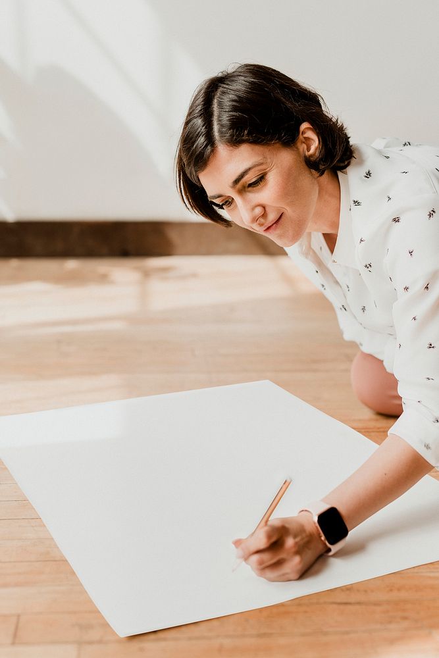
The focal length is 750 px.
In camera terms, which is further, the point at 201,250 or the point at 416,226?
the point at 201,250

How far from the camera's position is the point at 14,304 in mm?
2605

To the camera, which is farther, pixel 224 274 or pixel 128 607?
pixel 224 274

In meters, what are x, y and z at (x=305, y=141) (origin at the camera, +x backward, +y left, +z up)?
(-1.24, -0.14, 0.31)

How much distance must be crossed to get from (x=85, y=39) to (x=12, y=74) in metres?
0.34

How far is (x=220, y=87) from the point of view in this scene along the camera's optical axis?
1.22m

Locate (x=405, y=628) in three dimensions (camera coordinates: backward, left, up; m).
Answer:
(-1.02, -0.25, -0.40)

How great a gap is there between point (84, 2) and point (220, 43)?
58 centimetres

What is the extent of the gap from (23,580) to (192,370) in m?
0.95

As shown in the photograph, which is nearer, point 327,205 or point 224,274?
point 327,205

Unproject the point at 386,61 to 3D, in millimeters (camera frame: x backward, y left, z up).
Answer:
(-3262, -725, 1160)

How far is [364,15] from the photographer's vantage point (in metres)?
3.19

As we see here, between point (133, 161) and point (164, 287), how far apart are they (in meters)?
0.75

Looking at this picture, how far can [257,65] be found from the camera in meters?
1.28

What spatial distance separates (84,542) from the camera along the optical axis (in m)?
1.18

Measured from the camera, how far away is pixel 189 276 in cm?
310

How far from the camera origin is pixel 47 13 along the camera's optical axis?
10.2 feet

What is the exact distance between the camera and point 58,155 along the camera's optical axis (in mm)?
3297

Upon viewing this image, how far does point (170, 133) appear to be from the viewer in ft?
10.9

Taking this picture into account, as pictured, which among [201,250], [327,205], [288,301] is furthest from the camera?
[201,250]

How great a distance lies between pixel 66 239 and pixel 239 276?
839mm

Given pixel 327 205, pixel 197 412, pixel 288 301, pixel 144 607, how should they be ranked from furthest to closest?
pixel 288 301, pixel 197 412, pixel 327 205, pixel 144 607

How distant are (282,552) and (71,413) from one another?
2.47 feet
